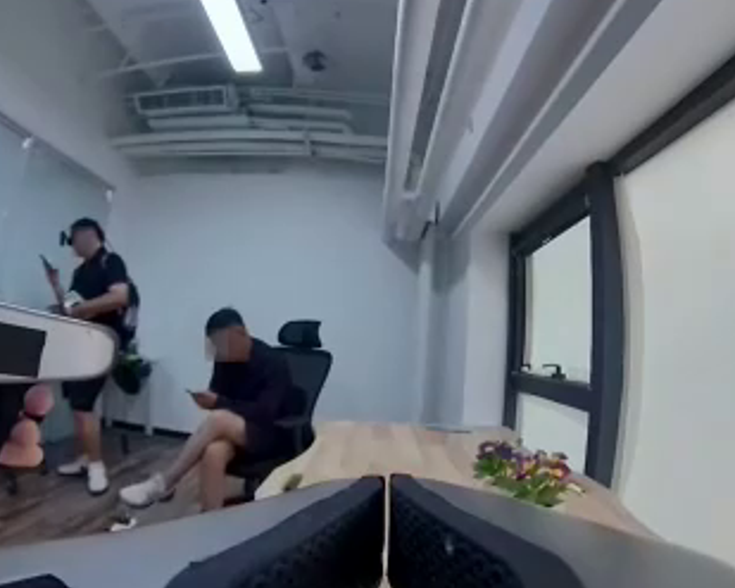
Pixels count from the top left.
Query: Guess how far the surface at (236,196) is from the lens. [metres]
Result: 3.281
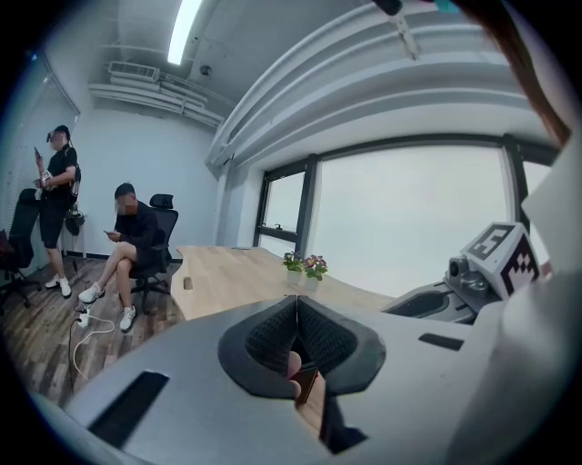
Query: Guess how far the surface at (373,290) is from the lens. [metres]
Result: 0.909
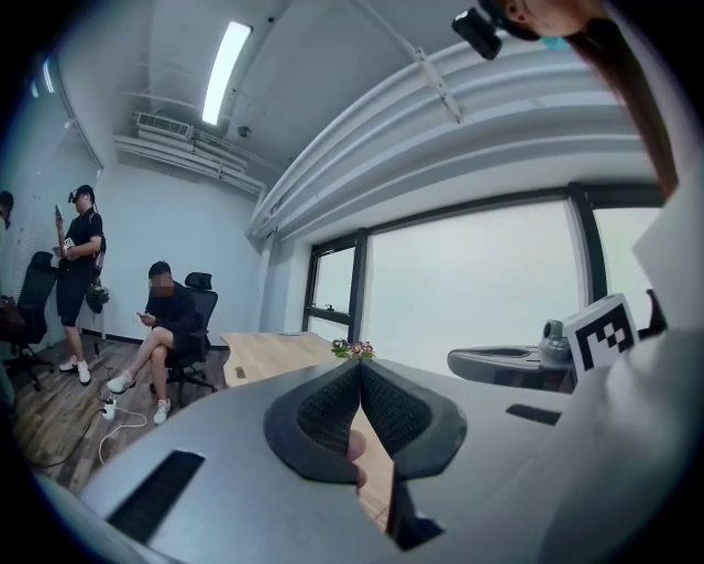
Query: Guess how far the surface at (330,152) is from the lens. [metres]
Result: 1.023
